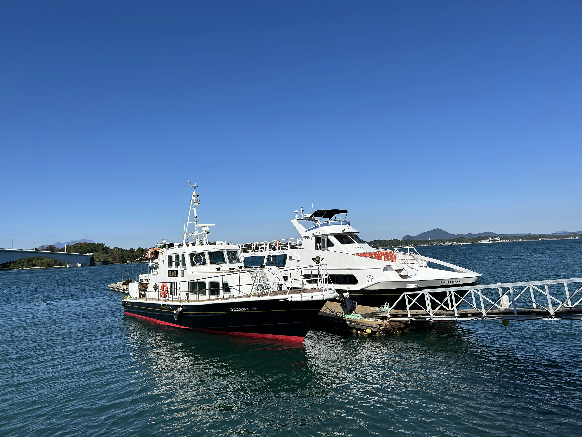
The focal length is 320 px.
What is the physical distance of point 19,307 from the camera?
33.7 metres

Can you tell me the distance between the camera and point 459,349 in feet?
50.1

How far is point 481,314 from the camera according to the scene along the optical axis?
1503 centimetres

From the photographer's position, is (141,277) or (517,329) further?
(141,277)

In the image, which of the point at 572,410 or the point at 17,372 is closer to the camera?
the point at 572,410

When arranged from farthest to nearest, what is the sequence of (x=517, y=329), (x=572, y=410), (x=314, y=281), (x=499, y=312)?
(x=314, y=281) > (x=517, y=329) > (x=499, y=312) > (x=572, y=410)

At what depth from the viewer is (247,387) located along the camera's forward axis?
39.6 feet

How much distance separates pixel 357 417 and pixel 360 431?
2.35 ft

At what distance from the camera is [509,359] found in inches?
538

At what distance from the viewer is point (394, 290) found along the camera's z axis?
820 inches

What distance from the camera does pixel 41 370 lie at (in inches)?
594

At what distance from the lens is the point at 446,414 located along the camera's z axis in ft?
31.1

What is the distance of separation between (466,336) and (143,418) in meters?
15.7

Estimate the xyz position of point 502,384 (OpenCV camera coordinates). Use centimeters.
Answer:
(736, 577, 1123)

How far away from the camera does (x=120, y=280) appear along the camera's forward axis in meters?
64.6

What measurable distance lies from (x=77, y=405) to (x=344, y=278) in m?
16.7

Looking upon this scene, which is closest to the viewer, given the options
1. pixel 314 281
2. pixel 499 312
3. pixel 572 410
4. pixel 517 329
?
pixel 572 410

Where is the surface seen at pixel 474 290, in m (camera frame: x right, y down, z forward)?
(14.23, 5.60, 25.02)

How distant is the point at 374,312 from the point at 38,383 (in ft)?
56.4

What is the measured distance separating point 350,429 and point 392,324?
9.84 metres

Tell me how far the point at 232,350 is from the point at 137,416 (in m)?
5.89

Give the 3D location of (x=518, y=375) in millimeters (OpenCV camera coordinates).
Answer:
(8475, 5818, 12023)
